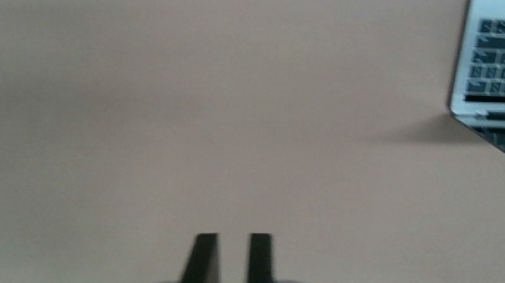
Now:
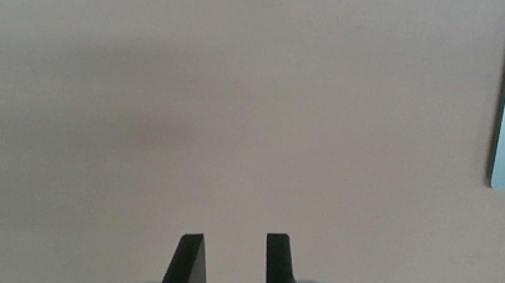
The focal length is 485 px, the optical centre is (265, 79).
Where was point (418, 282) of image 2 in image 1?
[380, 206]
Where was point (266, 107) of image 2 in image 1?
[229, 37]
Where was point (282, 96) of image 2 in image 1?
[246, 25]
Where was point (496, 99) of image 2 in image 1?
[459, 24]
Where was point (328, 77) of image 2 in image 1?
[293, 4]
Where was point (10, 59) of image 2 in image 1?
out of view
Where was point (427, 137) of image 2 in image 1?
[391, 65]
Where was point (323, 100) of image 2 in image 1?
[288, 28]
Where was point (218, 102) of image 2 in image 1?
[179, 32]
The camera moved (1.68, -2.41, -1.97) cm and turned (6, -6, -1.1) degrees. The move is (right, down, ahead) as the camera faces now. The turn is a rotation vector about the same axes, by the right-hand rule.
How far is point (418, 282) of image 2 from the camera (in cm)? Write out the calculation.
In image 1: (380, 206)
Lens distortion: small
Without the rotation = (380, 206) rotated by (-6, 6, 1.1) degrees = (437, 270)
Parallax in x = 437 - 418 = 19 px
Pixels from centre = 437 - 265 = 172 px
Depth = (focal length × move right - pixels from centre × move ahead) / parallax = (485 × 1.68 - 172 × (-1.97)) / 19 = (814.8 - (-338.84)) / 19 = 1153.64 / 19 = 60.7 cm
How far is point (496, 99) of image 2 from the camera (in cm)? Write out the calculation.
In image 1: (459, 24)
Lens distortion: small
Without the rotation = (459, 24) rotated by (-6, 6, 1.1) degrees = (520, 78)
Parallax in x = 520 - 496 = 24 px
Pixels from centre = 520 - 265 = 255 px
Depth = (focal length × move right - pixels from centre × move ahead) / parallax = (485 × 1.68 - 255 × (-1.97)) / 24 = (814.8 - (-502.35)) / 24 = 1317.15 / 24 = 54.9 cm
